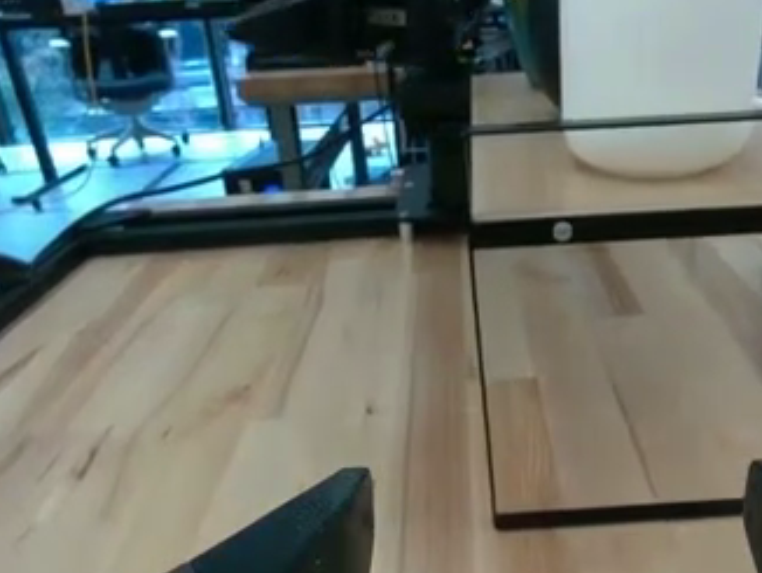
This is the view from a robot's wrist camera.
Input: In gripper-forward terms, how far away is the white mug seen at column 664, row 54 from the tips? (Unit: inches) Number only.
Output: 9.2
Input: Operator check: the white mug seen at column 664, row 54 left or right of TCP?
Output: right
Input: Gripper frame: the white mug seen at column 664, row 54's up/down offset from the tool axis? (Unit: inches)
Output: 2.7 up
